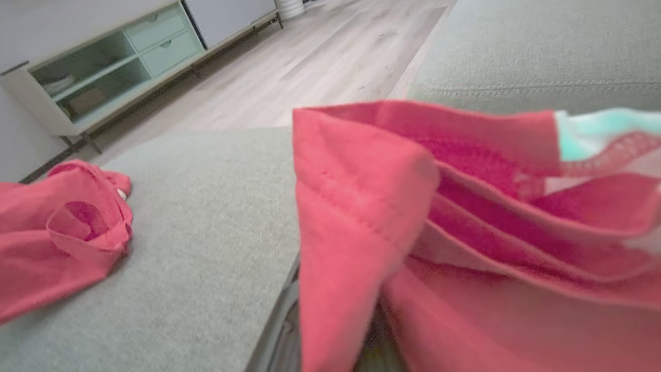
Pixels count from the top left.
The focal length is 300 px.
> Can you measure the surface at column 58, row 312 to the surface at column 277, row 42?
252 centimeters
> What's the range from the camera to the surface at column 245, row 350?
14 centimeters
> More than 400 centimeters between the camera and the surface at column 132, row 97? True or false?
false
